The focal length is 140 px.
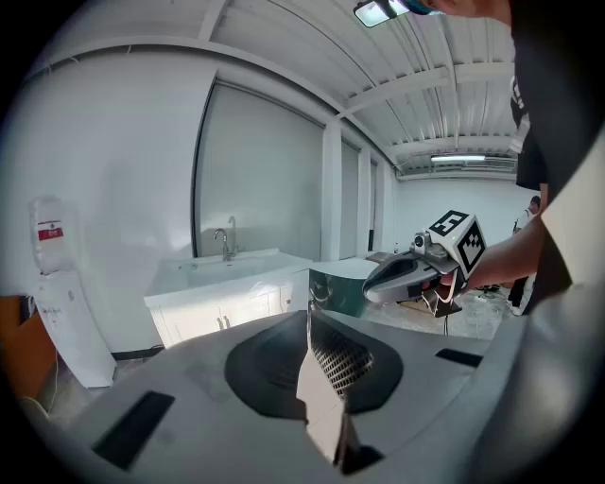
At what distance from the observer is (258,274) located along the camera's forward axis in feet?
2.531

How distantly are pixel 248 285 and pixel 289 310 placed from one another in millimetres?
379

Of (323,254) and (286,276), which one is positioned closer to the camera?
(286,276)

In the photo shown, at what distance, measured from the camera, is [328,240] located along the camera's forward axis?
75.99 inches

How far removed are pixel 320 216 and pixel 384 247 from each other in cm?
211.7

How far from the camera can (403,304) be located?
64.88 inches

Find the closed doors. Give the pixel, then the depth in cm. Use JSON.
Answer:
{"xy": [228, 319], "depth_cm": 67.9}

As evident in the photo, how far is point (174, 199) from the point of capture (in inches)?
30.30

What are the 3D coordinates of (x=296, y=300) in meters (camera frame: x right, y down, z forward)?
(-0.061, 0.418, 0.982)

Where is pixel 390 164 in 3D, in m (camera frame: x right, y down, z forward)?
(2.243, -2.043, 3.126)

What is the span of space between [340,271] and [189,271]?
1205mm

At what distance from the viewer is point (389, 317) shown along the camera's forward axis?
4.717ft

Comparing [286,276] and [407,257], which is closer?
[407,257]

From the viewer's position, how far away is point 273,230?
1474 millimetres

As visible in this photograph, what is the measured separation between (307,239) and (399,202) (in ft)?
11.238

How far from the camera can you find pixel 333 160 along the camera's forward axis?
5.796ft

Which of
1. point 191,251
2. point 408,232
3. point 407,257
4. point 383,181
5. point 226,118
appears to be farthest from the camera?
point 408,232

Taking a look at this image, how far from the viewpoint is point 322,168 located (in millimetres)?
1864
